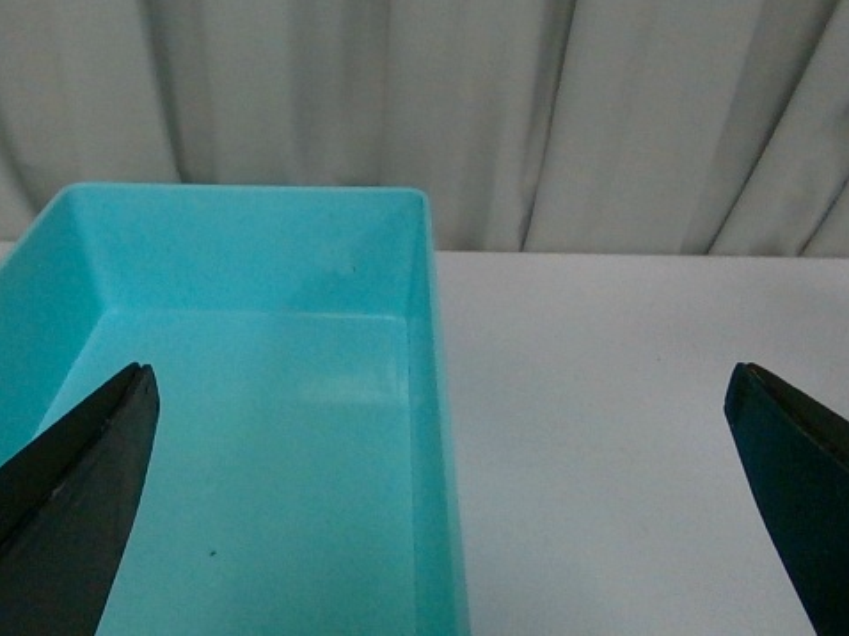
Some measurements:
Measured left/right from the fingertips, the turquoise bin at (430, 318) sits 2.3 cm to the right.
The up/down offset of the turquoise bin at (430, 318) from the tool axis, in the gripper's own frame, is 14.8 cm down.
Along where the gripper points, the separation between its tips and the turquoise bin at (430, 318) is 20.2 cm.
